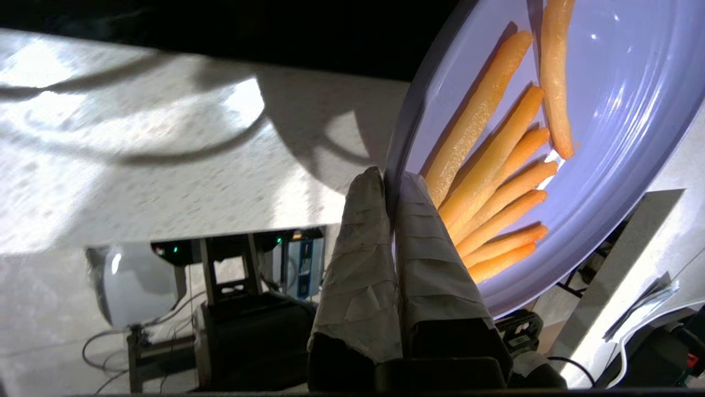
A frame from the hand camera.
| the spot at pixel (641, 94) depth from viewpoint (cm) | 19.3 |
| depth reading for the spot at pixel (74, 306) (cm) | 107.7 |
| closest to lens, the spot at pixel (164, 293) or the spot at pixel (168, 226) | spot at pixel (168, 226) |
